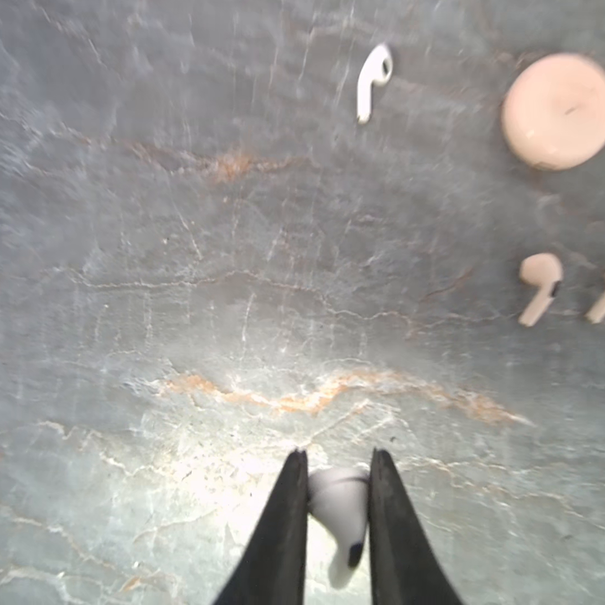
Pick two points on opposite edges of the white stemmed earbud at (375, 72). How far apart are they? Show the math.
Physical size ~ 3.2 cm
Edge pixels: (357, 110), (388, 47)
Apparent size = sqrt((388 - 357)**2 + (110 - 47)**2) = 70 px
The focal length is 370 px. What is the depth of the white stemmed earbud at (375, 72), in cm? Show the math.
Depth = focal length * physical size / apparent size = 370 * 3.2 / 70 = 16.9 cm
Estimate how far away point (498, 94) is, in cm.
19.0
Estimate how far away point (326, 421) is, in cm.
17.8
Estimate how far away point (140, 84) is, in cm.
18.5
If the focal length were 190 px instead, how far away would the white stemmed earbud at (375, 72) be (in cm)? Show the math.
Depth = focal length * physical size / apparent size = 190 * 3.2 / 70 = 8.7 cm
